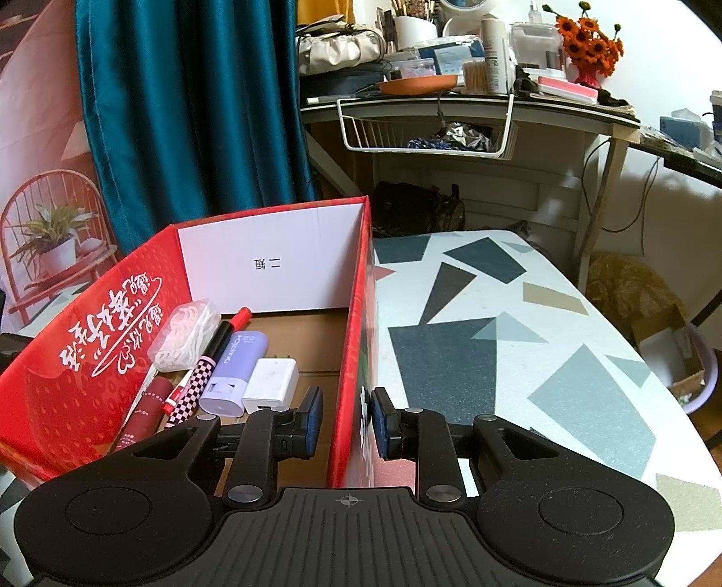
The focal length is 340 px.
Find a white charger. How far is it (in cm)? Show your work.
Pixel: (271, 384)
Edge pixels: (247, 386), (296, 386)
Size in pixels = 296 - 247 = 49 px
Physical size ≈ 3.9 cm
Depth = focal length × physical size / size in pixels = 340 × 3.9 / 49 = 27.1 cm
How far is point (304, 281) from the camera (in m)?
0.348
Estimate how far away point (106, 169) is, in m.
0.459
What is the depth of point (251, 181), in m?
0.567
